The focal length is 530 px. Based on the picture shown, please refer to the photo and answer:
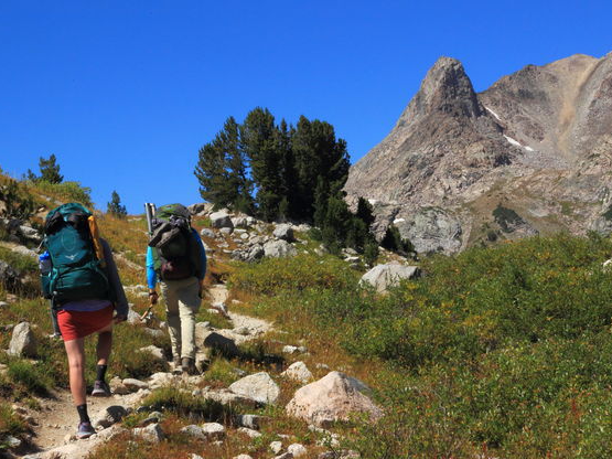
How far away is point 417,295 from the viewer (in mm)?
13739

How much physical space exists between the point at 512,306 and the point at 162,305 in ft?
25.0

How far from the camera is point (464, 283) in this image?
15.5 meters

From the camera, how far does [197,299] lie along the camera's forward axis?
7784 millimetres

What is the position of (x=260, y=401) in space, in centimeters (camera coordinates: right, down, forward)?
(-57, 216, 673)

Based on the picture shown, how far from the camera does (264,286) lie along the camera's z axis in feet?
54.1

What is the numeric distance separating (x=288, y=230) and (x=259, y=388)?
2295 centimetres

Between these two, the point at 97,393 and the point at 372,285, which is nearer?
the point at 97,393

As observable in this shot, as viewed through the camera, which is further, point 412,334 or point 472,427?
point 412,334

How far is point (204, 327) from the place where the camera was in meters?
10.5

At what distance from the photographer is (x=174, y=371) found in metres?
7.74

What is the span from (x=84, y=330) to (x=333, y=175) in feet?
118

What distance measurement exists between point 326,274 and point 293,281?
155 cm

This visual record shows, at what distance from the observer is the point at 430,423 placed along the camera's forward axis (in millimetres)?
5614

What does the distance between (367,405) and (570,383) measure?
2.79 metres

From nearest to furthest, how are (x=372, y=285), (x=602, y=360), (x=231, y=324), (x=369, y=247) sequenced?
(x=602, y=360), (x=231, y=324), (x=372, y=285), (x=369, y=247)

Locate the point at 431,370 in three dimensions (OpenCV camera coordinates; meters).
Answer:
(2.02, 2.26, 8.50)

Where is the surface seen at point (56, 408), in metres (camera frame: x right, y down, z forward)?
(-2.90, 2.09, 6.28)

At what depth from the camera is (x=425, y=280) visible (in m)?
15.8

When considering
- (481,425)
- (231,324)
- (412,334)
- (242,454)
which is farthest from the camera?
(231,324)

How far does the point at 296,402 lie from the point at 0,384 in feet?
11.1

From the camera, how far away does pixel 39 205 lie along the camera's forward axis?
1702cm

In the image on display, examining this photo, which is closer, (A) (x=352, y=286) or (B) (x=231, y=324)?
(B) (x=231, y=324)
